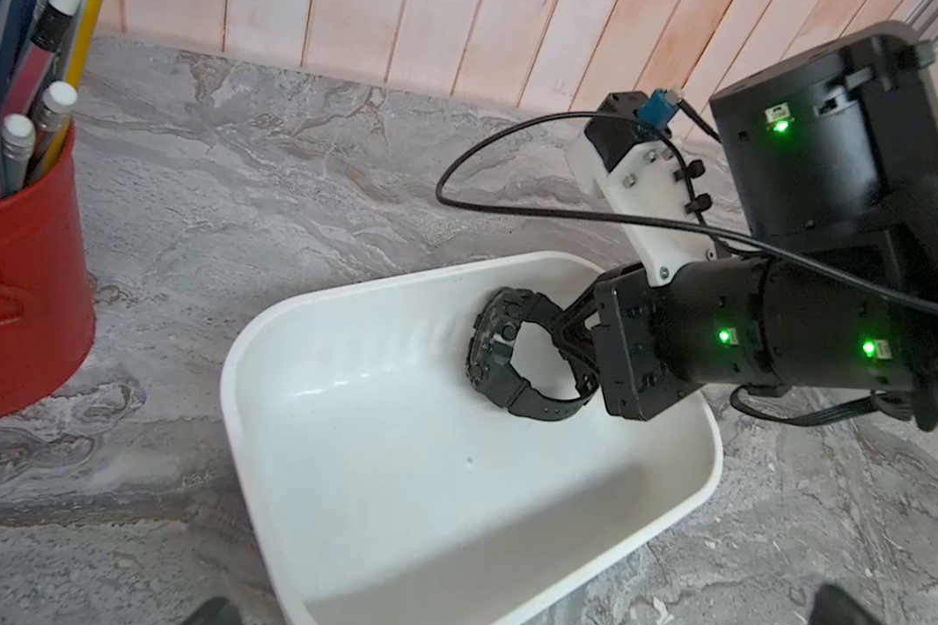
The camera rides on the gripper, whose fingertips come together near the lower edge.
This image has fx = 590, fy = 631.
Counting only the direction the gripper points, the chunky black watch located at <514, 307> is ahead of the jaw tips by 23.1cm.
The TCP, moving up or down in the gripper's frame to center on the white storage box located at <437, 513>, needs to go 14.8cm down.
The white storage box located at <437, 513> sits 22.1cm from the gripper's fingertips.
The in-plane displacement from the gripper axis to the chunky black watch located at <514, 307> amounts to 0.6cm left and 7.6cm down.
